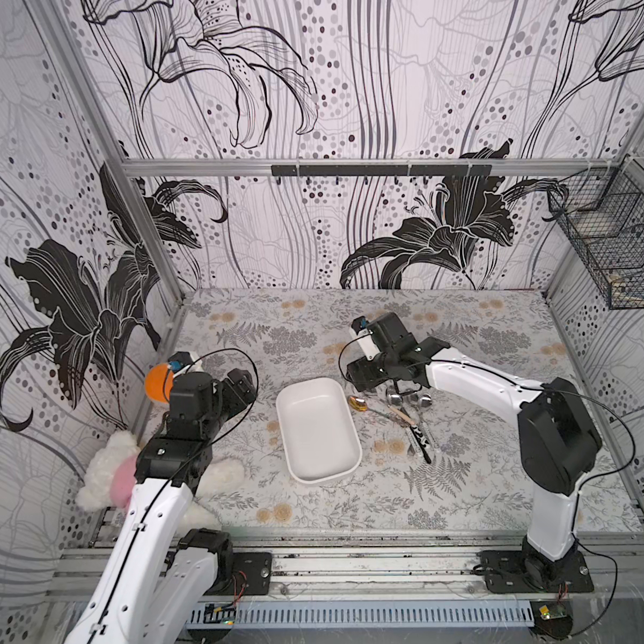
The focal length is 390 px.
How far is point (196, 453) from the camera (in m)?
0.533
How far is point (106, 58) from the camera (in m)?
0.774
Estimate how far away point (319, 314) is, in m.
1.188
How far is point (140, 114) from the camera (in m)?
0.856
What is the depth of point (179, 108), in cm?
84.7
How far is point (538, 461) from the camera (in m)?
0.506
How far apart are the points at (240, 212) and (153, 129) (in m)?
0.267
